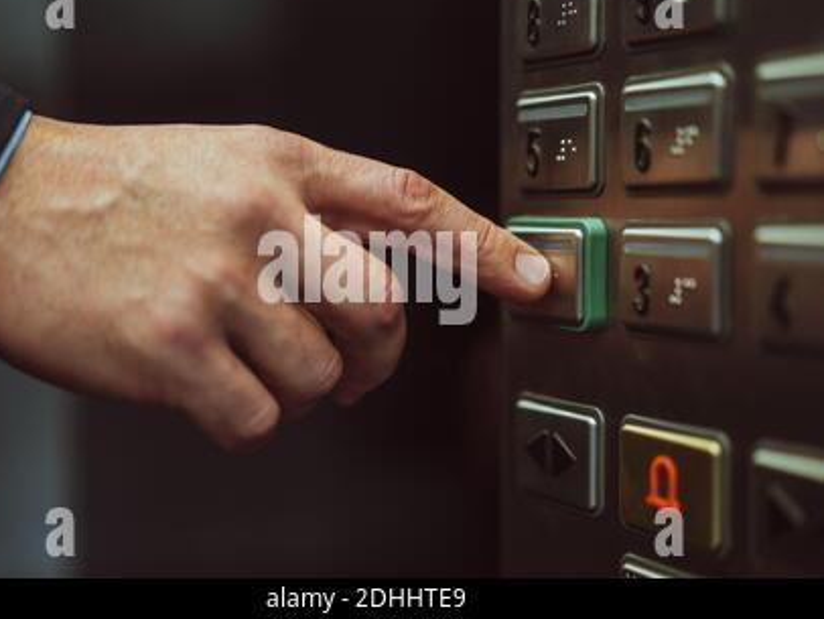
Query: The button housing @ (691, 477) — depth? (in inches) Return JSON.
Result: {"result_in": 19.7}
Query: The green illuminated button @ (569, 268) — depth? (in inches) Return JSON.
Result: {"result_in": 21.1}
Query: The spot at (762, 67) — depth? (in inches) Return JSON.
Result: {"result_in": 18.7}
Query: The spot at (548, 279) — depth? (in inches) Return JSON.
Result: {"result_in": 21.5}
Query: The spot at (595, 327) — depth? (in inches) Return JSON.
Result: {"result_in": 20.9}
